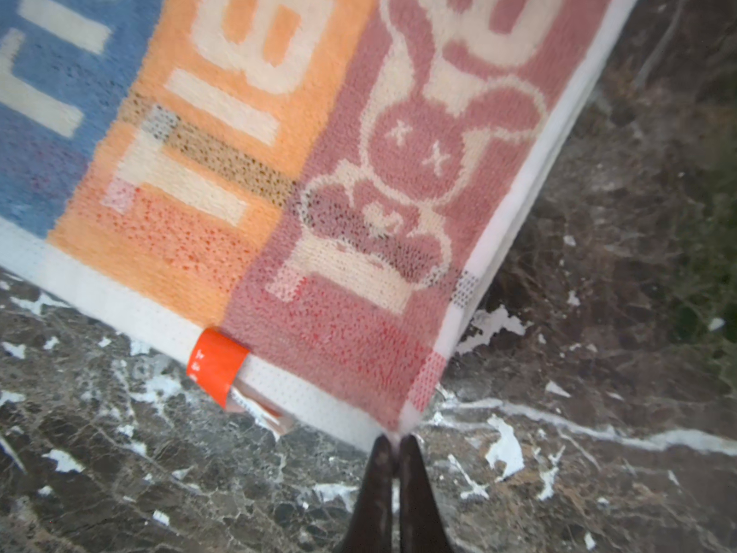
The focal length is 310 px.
Q1. How far does pixel (229, 81) sit from the small orange tag at (216, 358)? Reply in plain English.
A1. Straight-line distance, the small orange tag at (216, 358) to pixel (229, 81): 8.6 cm.

Q2. In this picture, how far from the camera is pixel (614, 380)? Answer in a sentence.
A2. In camera coordinates, pixel (614, 380) has a depth of 11.4 cm.

Q3. Does the small orange tag at (216, 358) lie beyond 5 cm of the camera? Answer yes or no.
A3. Yes

Q4. depth from camera for pixel (272, 85)
Answer in a sentence.
A4. From the viewpoint of this photo, pixel (272, 85) is 10.4 cm away.

Q5. How distant is pixel (272, 85) from pixel (701, 458)? Answer in a sentence.
A5. Pixel (272, 85) lies at a distance from pixel (701, 458) of about 20.9 cm.

Q6. How far into the scene is pixel (449, 317), counting from the camera? Answer in a sentence.
A6. The camera is separated from pixel (449, 317) by 10.3 cm.

